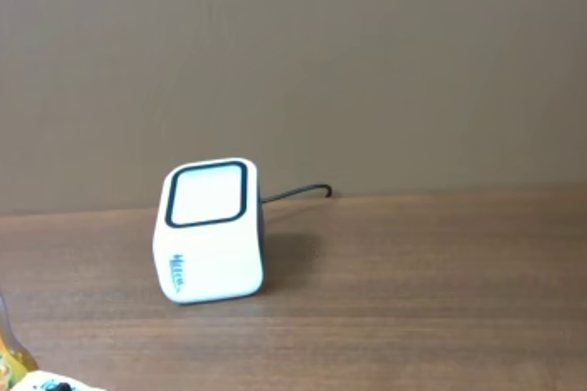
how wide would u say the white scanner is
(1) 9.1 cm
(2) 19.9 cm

1

